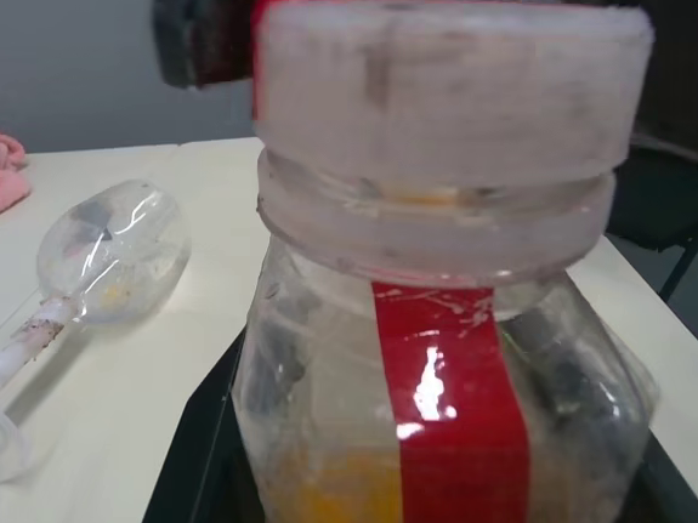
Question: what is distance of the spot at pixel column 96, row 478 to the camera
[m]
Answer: 0.212 m

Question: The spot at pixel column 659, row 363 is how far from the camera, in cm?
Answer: 24.5 cm

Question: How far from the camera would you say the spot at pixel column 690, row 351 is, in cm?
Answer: 25.2 cm

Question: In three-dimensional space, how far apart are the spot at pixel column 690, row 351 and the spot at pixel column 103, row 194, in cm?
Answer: 35.9 cm

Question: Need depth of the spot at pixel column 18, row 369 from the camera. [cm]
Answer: 23.2 cm

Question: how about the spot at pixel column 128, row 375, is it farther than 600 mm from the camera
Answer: no

